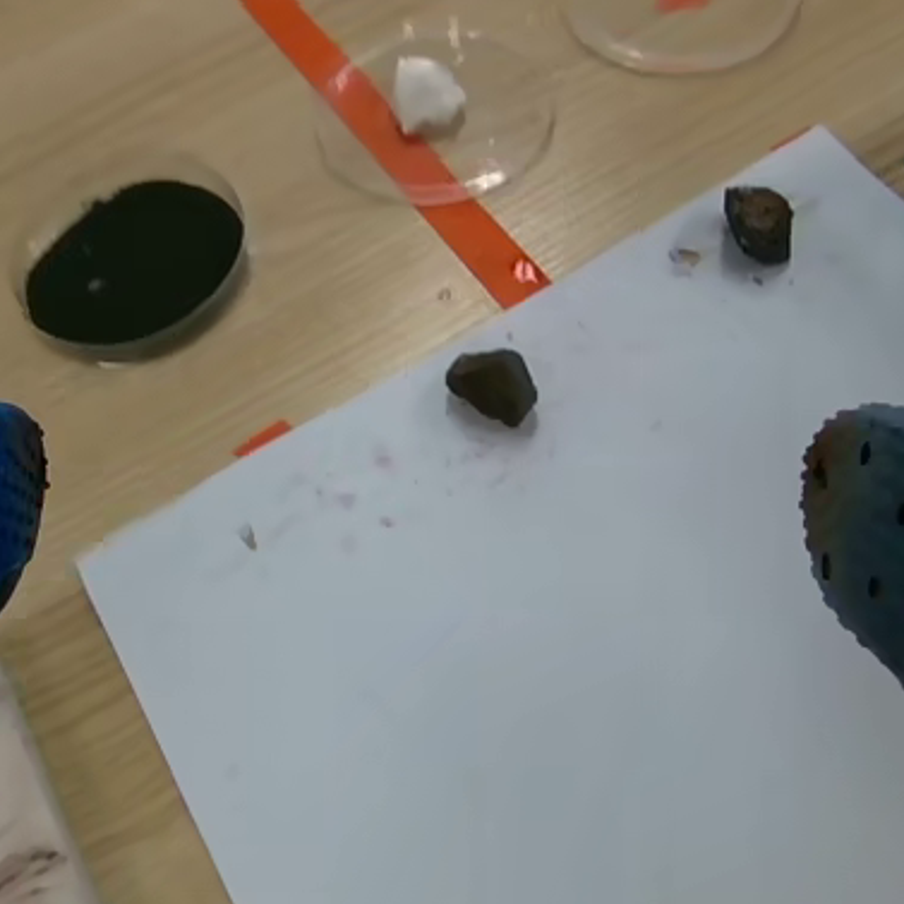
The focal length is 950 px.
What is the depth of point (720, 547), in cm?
27.1
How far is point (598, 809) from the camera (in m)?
0.244
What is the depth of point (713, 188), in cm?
33.2
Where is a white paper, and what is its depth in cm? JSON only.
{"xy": [521, 720], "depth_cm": 25.6}
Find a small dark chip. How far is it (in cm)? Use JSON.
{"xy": [490, 380], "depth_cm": 29.0}
